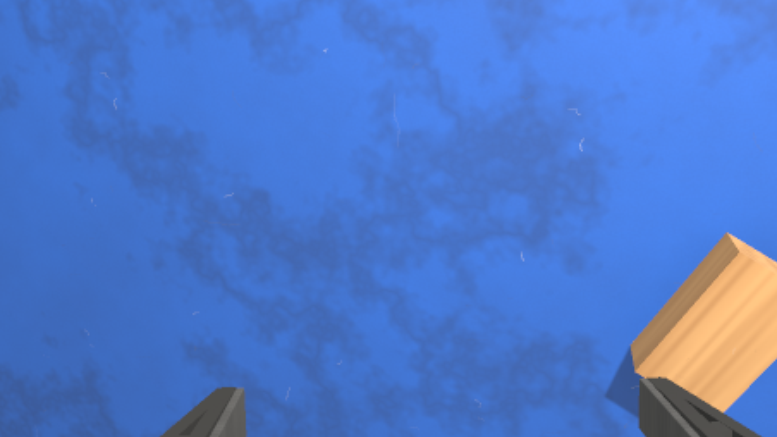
How much approach distance remains between the fingertips and the block (mm)? Roughly is fine.

~61 millimetres

how much further forward from fingertips to the spot at (x=382, y=36)
(in mm) Roughly is fine.

~93 millimetres

teleop check: sideways distance from claw to the block (mm)? Roughly is fine.

Right 100 millimetres

From the gripper's perspective, how far above or below its aim is the spot at (x=382, y=36) (mm)? Roughly is fine.

Up 95 millimetres

what's the side-to-side gap from the fingers to the spot at (x=382, y=36)
(in mm) Roughly is fine.

Left 16 millimetres

